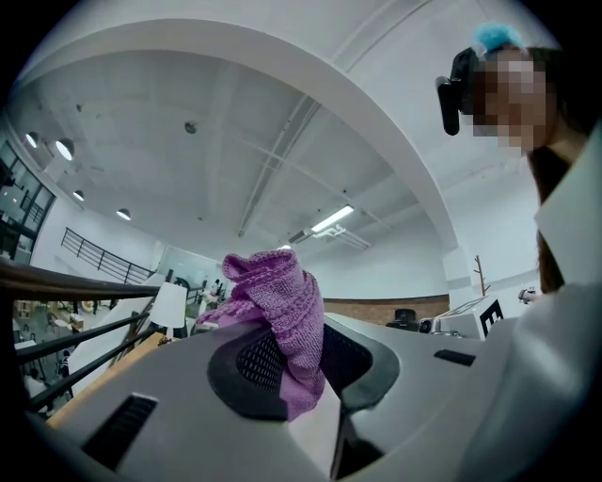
Camera-to-spot at pixel <234, 221> range? Measure in centimetres. Roughly is fine. Just the number. 516
farther from camera: the spot at pixel <411, 279> than the spot at pixel <374, 244>? nope
Distance from camera: which is greater, the spot at pixel <307, 254> or the spot at pixel <421, 164>? spot at pixel <307, 254>
From where this photo was taken, how far away is the spot at pixel <222, 200>? Measure in centimetres. Roughly is fine. Just the number. 407
depth of the spot at pixel <419, 245>
Measure in centimetres. Roughly is fine. Just the number. 254
Distance from the spot at pixel <421, 164> to the spot at pixel <234, 221>? Measure in centimetres. Roughly is fine. Just the number. 556
What's the spatial distance between the spot at pixel <222, 200> and the spot at pixel <411, 279>? Measure in centimetres. Roughly is fine. Just the number. 548
